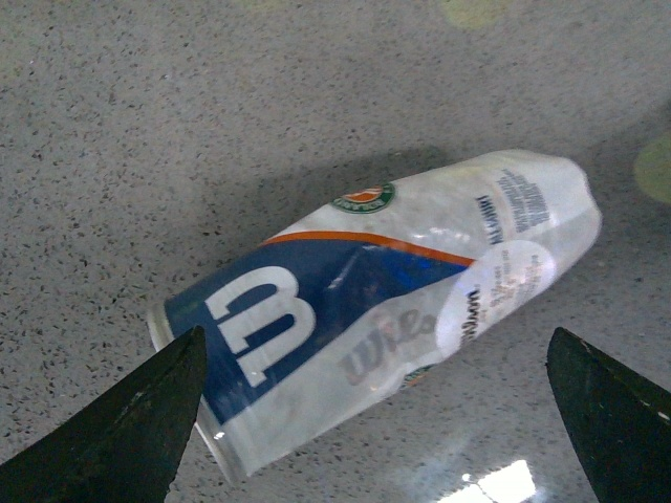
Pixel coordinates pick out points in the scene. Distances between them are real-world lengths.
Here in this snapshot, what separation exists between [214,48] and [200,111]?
4.4 centimetres

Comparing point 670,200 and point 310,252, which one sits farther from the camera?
point 670,200

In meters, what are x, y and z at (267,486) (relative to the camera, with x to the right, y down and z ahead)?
(-0.032, 0.108, 0.196)

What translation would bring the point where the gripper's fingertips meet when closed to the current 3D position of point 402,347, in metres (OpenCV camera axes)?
(0.017, 0.013, 0.060)

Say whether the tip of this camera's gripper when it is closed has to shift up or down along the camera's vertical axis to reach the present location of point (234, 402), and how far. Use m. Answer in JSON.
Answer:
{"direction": "down", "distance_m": 0.024}

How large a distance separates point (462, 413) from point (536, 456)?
0.052 meters

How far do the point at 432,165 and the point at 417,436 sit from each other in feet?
0.528

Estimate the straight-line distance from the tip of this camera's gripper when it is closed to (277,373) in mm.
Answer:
49

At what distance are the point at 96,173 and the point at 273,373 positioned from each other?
5.58 inches

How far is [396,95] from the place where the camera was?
27.0 cm

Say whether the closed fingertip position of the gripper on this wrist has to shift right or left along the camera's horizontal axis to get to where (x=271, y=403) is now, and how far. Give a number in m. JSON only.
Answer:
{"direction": "left", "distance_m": 0.030}

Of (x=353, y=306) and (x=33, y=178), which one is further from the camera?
(x=33, y=178)

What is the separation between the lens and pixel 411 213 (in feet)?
0.556

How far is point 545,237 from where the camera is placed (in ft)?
0.622

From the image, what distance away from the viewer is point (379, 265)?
15.8 cm

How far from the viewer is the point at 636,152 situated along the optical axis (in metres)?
0.315

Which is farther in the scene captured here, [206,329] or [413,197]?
[413,197]

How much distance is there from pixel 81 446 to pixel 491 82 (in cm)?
31.5

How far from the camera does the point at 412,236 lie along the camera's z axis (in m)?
0.165

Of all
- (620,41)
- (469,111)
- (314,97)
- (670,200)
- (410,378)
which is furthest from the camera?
(620,41)

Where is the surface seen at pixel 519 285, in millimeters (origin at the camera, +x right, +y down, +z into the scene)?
(83, 12, 187)

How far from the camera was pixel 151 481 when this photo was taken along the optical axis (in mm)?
77

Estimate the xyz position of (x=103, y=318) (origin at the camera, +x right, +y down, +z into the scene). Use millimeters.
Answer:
(-104, 27, 187)

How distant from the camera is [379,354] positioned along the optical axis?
0.156m

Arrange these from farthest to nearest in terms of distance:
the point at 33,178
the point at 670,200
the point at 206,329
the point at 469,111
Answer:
the point at 670,200 → the point at 469,111 → the point at 33,178 → the point at 206,329

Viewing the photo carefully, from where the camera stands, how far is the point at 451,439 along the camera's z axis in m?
0.226

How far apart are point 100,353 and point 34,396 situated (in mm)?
29
